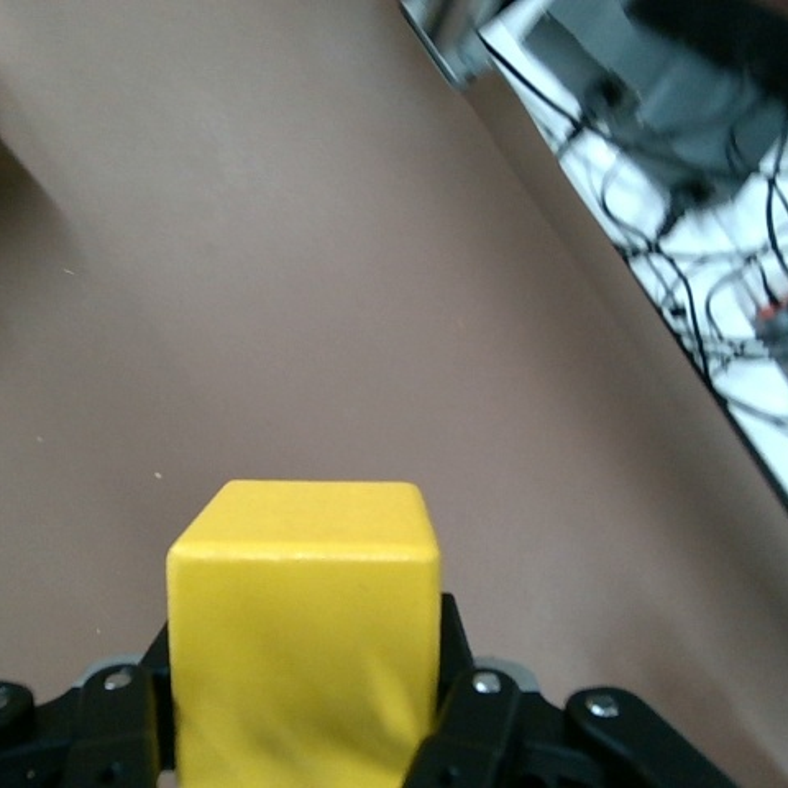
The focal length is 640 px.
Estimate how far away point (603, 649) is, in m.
0.615
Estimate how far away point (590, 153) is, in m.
0.592
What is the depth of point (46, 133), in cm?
56.8
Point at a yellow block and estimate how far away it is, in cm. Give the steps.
Location: (304, 583)
Edge pixels: (169, 634), (437, 634)
Size in the image = 437 − 169 = 268 px
True size ≈ 5.0 cm
Depth = focal length × true size / size in the image = 640 × 5.0 / 268 = 11.9 cm
